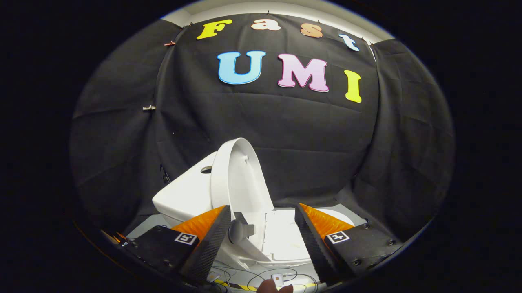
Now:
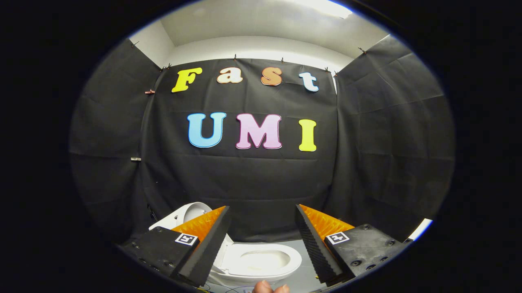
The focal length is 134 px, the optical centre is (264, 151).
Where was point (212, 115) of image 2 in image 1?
[248, 53]
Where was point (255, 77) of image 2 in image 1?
[293, 28]
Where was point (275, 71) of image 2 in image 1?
[314, 27]
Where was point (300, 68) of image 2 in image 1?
[338, 31]
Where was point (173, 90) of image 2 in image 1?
[198, 38]
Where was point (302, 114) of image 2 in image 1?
[347, 66]
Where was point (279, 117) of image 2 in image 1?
[324, 62]
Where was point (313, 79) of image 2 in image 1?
[352, 41]
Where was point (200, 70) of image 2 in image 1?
[229, 21]
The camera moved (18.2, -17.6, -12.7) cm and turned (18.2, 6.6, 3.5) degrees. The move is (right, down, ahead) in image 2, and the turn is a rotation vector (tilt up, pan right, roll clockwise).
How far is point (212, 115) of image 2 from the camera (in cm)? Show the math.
Same point in image 1: (248, 53)
Lens distortion: too large to triangulate
Depth: about 96.0 cm
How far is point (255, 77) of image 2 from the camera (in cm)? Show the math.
Same point in image 1: (293, 28)
Lens distortion: too large to triangulate
Depth: about 104.0 cm
